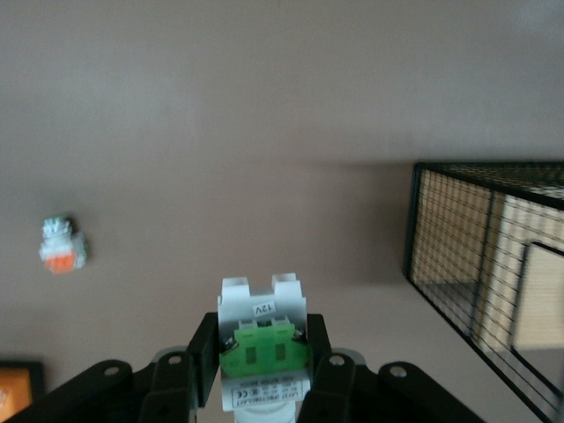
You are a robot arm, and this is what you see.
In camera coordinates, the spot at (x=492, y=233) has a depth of 0.297 meters.
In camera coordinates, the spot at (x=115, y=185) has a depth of 0.418 meters.
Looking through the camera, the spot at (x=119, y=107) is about 0.395 meters away.
